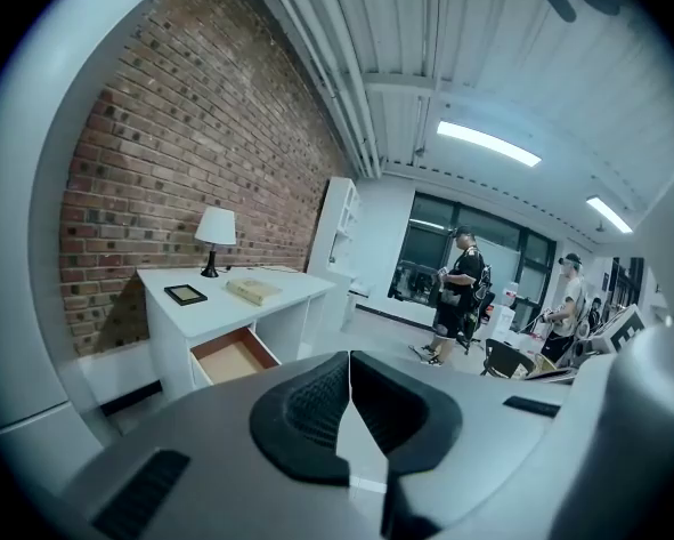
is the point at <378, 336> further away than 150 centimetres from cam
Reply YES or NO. YES
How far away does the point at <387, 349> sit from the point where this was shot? Along the camera's viewing axis, the point at <387, 349> is 194 centimetres out.
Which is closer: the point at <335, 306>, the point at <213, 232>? Of the point at <335, 306> and the point at <213, 232>, nearest the camera position is the point at <213, 232>.
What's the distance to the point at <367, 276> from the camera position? Measured from the camera, the point at <367, 276> is 313 centimetres away.
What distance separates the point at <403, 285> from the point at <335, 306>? In the real scene, the point at <403, 285> and the point at <335, 306> are separated by 176 centimetres, point to point.
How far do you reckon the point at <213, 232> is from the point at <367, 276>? A string stretched from the point at <213, 232> to the point at <367, 276> would measure 268 centimetres.
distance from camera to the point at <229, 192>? Measured from the camera, the point at <229, 192> is 95 centimetres away.
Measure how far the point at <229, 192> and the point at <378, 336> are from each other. A straight line from the point at <229, 192> to the point at <378, 336> would be 232 centimetres long.
